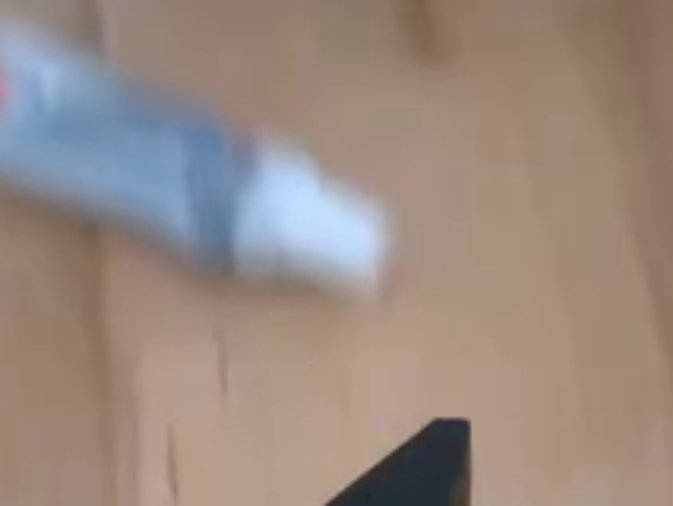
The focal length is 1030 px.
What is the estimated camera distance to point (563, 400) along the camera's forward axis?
0.203 m

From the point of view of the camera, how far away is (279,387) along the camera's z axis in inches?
7.98

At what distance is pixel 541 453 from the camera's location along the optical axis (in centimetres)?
19.7

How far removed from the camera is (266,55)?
24.8cm

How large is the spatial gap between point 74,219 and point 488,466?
0.098 m

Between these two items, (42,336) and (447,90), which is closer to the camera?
(42,336)

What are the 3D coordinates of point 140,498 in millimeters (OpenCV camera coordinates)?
(-34, 44, 191)

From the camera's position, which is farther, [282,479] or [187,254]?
[187,254]

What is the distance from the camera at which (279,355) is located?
0.677 feet

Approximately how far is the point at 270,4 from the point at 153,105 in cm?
5.4

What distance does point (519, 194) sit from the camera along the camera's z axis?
230mm

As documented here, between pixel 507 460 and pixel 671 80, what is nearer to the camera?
pixel 507 460

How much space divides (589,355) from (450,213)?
0.044 metres

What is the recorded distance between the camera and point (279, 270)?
0.711 feet

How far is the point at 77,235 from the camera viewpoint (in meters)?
0.219

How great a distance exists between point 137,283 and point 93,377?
0.071 ft

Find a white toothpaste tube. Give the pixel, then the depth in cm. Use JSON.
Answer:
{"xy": [146, 159], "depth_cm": 21.1}

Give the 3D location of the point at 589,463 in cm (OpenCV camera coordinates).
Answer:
(5.0, 4.2, 19.6)
